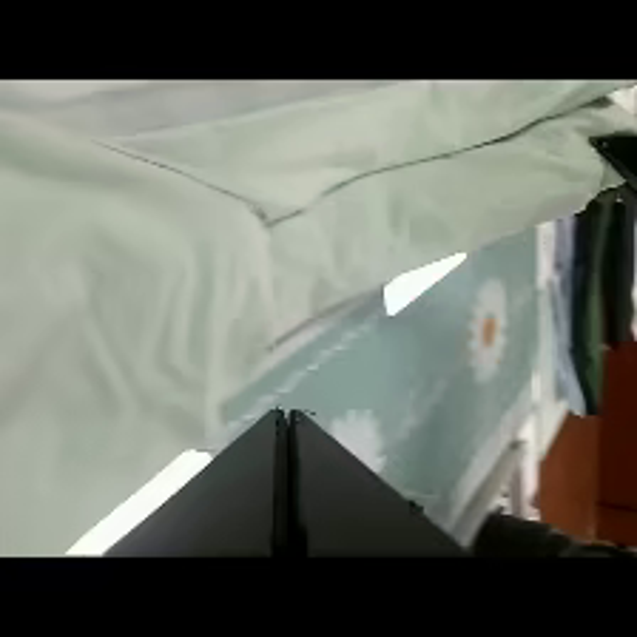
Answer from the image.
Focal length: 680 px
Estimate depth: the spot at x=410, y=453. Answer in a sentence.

The spot at x=410, y=453 is at a depth of 61.1 centimetres.

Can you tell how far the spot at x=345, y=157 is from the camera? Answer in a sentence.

The depth of the spot at x=345, y=157 is 47.0 centimetres.

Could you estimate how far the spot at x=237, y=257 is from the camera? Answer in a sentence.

Looking through the camera, the spot at x=237, y=257 is about 39.0 centimetres away.

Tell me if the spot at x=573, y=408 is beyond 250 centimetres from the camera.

No.

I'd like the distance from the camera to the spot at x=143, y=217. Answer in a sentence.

The depth of the spot at x=143, y=217 is 33.1 centimetres.

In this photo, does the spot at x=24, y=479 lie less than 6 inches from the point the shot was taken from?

No.

